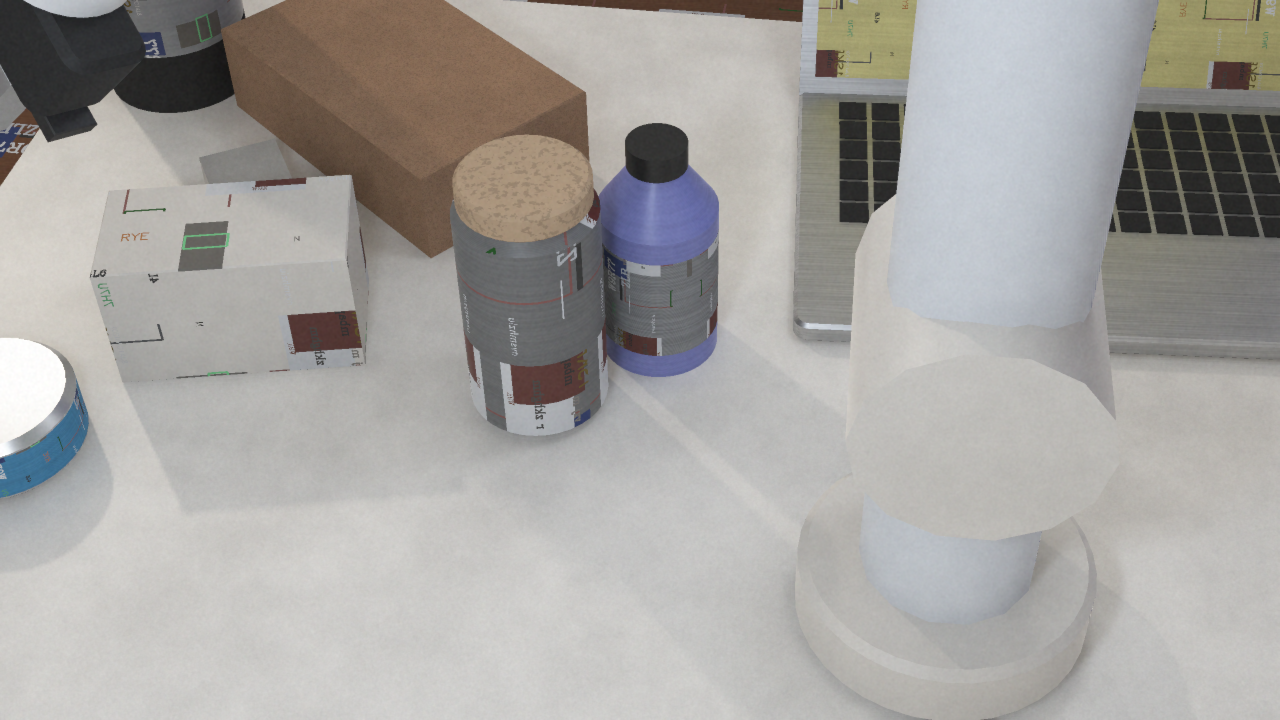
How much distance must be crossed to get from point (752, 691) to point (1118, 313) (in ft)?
0.981

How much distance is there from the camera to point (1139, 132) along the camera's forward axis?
1011 millimetres

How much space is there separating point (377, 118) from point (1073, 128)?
1.630 ft

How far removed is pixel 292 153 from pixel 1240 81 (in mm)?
558

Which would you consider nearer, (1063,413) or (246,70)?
(1063,413)

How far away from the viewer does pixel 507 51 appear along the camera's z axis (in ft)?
3.301

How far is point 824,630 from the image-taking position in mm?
741

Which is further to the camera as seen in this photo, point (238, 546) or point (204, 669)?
point (238, 546)

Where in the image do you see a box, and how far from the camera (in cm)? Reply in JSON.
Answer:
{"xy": [232, 278], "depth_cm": 85.3}

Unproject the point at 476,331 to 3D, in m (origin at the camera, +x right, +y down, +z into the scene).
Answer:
(-0.077, -0.013, 0.822)

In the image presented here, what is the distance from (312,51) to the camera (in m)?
1.010

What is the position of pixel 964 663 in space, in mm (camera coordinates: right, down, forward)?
(133, 124, 717)

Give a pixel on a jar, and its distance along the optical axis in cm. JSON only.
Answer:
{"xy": [531, 283], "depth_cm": 78.6}

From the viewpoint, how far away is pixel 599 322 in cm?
83.2

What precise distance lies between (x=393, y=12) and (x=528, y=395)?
31.5 centimetres

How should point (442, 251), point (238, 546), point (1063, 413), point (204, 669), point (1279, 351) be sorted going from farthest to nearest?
point (442, 251) → point (1279, 351) → point (238, 546) → point (204, 669) → point (1063, 413)

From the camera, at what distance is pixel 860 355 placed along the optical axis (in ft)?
2.139

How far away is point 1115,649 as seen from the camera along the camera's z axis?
2.505 ft

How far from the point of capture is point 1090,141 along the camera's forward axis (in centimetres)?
56.2
